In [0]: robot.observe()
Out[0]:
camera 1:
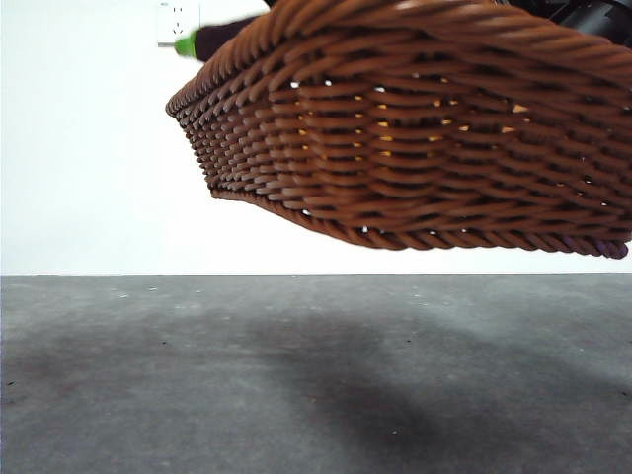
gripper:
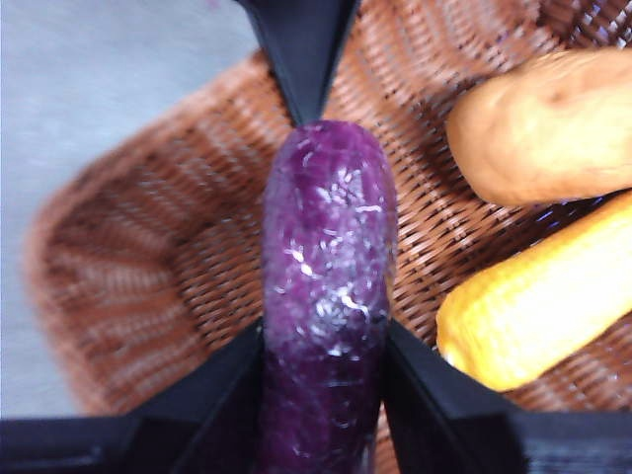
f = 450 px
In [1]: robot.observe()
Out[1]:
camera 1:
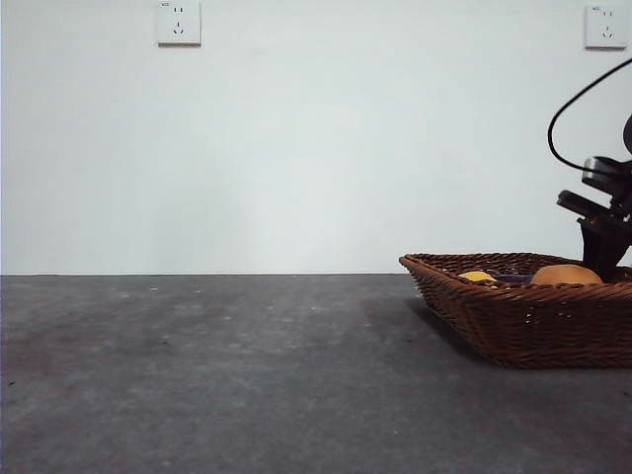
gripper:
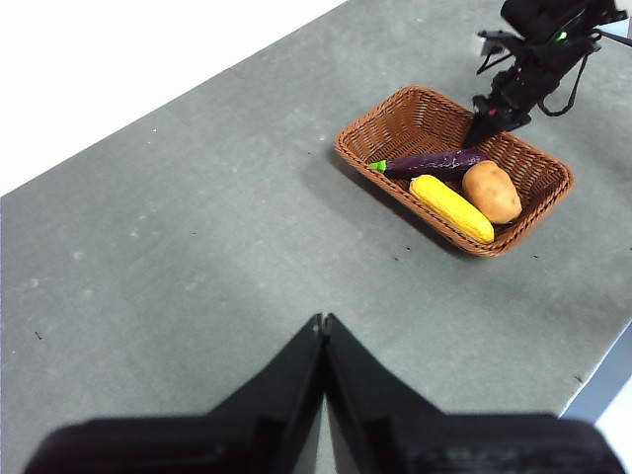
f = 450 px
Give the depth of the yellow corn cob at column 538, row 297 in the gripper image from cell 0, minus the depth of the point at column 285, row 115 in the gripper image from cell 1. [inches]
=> -23.9 in
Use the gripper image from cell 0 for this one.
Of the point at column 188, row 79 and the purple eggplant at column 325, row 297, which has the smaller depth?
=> The purple eggplant at column 325, row 297
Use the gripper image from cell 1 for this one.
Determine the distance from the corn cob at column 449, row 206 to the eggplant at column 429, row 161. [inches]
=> 3.8 in
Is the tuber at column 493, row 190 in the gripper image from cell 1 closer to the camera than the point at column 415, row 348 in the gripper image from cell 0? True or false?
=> False
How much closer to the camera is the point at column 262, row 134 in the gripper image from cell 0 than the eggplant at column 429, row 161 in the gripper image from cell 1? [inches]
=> 17.3 in
